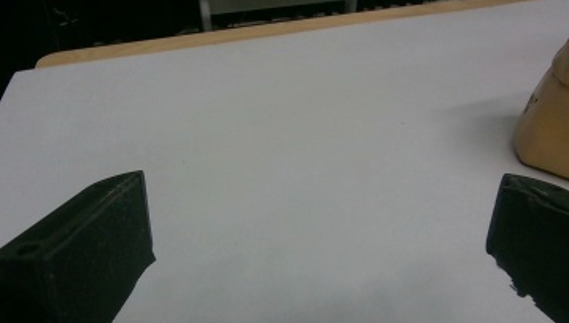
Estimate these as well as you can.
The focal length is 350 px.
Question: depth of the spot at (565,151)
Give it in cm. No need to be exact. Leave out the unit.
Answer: 21

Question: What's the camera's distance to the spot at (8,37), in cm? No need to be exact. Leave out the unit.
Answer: 109

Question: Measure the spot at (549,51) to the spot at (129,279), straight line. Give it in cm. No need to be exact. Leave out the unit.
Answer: 46

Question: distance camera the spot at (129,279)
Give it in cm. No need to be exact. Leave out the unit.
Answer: 8

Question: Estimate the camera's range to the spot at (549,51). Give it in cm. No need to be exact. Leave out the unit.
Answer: 38

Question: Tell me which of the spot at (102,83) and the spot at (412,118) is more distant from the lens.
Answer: spot at (102,83)

